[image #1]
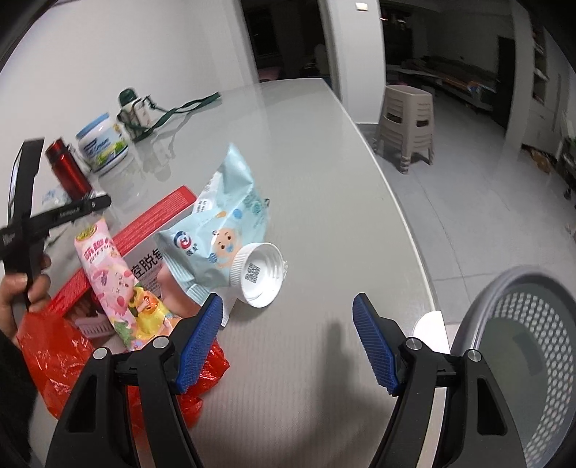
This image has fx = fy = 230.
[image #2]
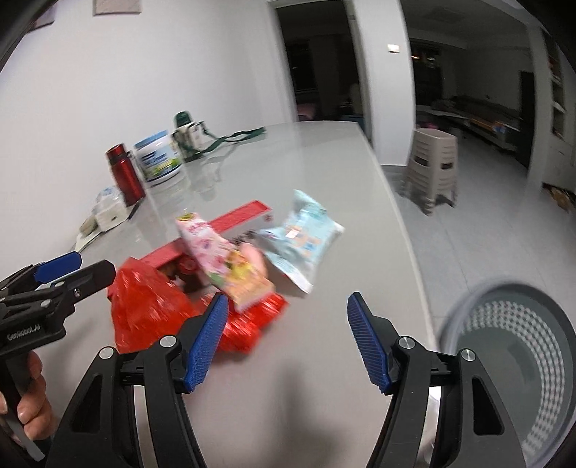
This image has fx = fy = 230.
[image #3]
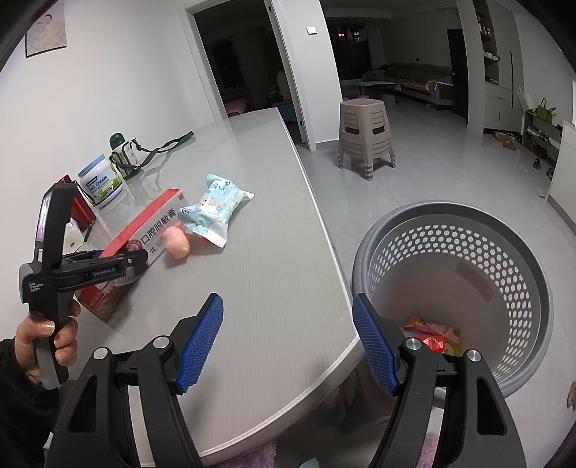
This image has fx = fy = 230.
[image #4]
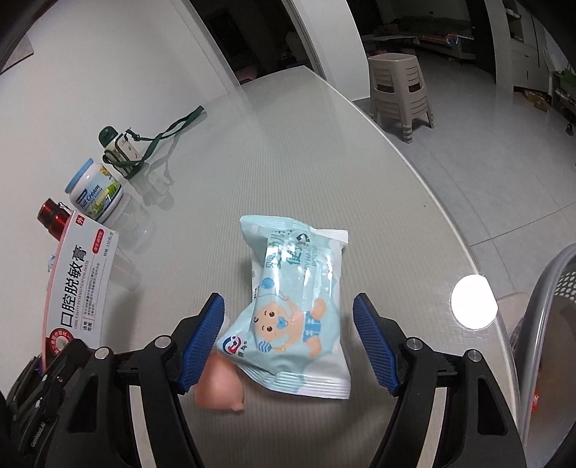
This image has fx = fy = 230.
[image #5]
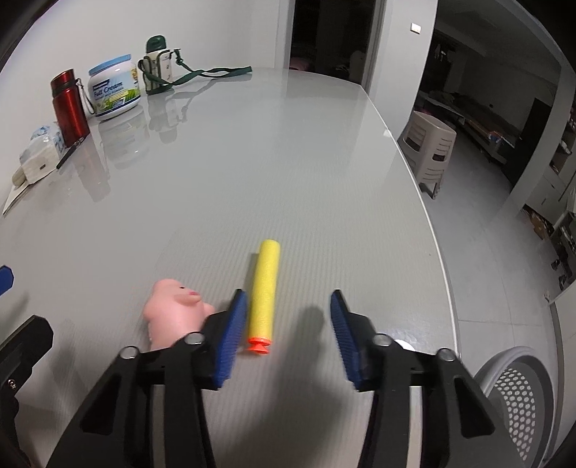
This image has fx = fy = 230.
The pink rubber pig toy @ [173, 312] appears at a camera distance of 3.3 inches.
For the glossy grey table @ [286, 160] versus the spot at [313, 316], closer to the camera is the spot at [313, 316].
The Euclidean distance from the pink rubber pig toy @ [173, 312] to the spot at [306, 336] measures 2.8 inches.
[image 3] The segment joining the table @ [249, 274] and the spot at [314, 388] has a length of 4.9 inches.
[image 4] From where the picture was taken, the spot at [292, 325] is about 3.9 inches away.
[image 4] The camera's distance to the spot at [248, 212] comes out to 8.8 inches.
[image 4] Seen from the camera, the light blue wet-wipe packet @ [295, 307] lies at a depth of 4.0 inches.
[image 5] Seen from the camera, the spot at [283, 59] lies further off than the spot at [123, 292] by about 57.2 inches.
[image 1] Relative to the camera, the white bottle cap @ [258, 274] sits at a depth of 5.3 inches.
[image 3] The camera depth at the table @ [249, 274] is 8.5 inches.
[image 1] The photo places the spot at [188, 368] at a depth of 2.5 inches.
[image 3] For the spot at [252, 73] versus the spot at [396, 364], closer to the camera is the spot at [396, 364].
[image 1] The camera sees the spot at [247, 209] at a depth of 5.3 inches.
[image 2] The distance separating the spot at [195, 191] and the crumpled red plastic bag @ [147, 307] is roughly 15.8 inches.
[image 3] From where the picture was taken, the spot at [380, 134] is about 58.2 inches away.
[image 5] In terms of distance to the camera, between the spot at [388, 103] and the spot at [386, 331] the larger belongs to the spot at [388, 103].
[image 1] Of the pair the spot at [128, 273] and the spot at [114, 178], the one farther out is the spot at [114, 178].
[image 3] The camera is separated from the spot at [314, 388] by 5.0 inches.
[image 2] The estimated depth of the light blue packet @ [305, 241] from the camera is 8.6 inches.
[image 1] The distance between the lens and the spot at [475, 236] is 37.9 inches.
